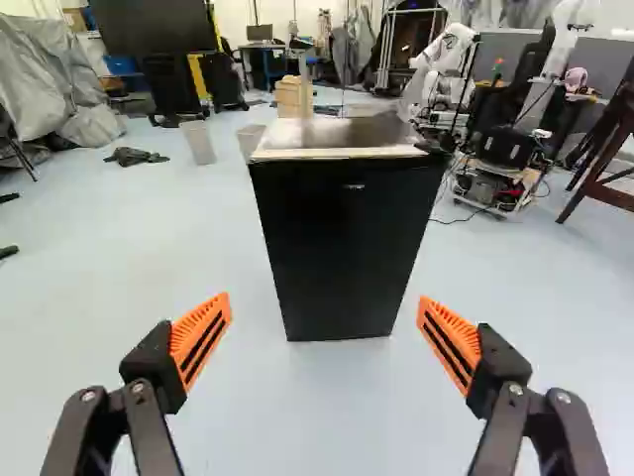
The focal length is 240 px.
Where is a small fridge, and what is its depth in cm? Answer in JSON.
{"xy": [344, 187], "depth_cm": 58.1}
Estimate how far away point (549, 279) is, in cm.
132.5
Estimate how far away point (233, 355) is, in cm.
99.1
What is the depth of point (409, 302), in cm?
119.7
